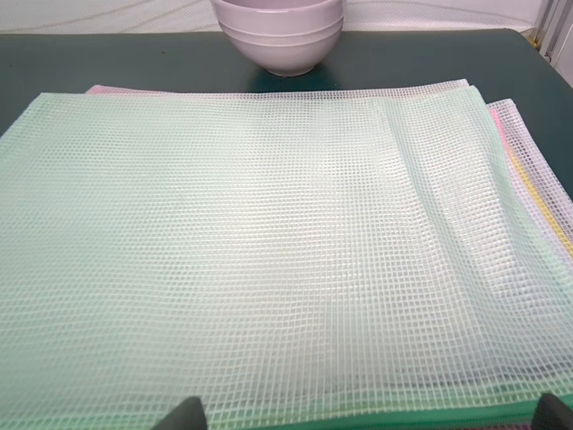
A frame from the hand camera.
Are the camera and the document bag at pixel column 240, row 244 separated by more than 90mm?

yes

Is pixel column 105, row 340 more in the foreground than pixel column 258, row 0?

yes

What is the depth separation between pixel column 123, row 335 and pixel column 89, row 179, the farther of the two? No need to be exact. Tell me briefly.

Roughly 83mm.

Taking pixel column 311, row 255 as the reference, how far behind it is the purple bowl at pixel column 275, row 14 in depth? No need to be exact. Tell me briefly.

Estimated 74mm.

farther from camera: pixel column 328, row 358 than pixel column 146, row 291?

no

